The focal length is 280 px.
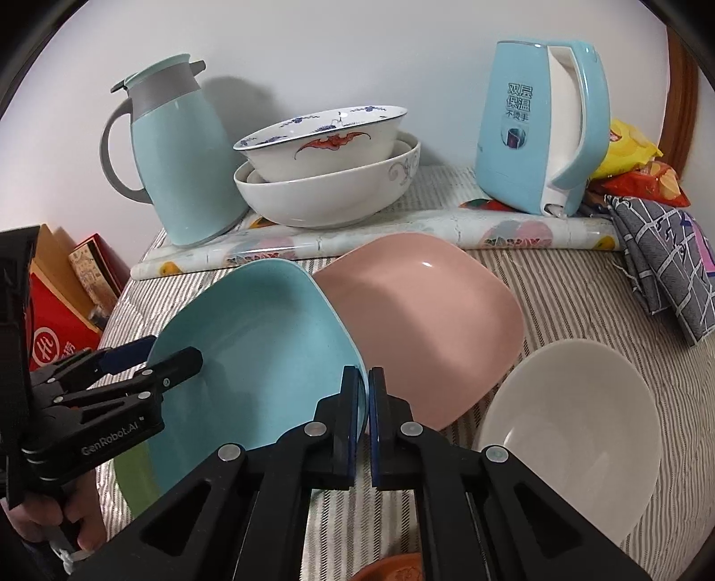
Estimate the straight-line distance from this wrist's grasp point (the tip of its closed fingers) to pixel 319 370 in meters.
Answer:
0.032

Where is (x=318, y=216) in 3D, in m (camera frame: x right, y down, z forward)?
(-0.038, -0.075, 0.224)

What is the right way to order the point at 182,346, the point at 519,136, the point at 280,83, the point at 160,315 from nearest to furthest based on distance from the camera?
the point at 182,346 < the point at 519,136 < the point at 160,315 < the point at 280,83

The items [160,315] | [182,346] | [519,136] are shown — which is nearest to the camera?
[182,346]

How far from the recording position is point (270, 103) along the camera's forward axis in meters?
0.283

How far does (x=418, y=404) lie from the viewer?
167mm

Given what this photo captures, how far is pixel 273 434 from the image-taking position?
0.142 m

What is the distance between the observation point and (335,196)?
0.205m

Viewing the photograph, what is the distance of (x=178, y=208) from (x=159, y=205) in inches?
1.24

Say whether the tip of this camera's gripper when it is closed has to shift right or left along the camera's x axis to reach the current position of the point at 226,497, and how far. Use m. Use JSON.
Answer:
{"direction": "left", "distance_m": 0.033}

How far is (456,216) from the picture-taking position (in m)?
0.237

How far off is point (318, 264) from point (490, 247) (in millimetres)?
162

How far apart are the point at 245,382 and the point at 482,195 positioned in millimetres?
323

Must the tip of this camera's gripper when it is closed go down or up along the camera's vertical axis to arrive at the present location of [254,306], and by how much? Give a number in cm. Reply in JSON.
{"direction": "up", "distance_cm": 3.5}

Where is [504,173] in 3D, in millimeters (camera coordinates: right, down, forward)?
(154, -143, 246)

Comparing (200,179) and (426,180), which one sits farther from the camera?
(426,180)

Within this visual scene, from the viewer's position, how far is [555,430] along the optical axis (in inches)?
5.42

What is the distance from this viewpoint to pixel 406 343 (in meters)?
0.194

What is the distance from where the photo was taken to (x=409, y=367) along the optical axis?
0.183 metres

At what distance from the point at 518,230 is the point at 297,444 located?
24.5cm

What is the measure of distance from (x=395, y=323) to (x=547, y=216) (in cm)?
19.2

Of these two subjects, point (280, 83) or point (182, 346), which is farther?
point (280, 83)

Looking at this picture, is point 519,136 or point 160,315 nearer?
point 519,136

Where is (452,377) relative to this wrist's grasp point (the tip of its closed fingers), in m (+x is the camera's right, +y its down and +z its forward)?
(0.059, 0.013, 0.045)

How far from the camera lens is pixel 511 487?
49 millimetres

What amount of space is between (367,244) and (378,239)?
10mm

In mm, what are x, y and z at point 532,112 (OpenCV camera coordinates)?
(164, -185, 180)
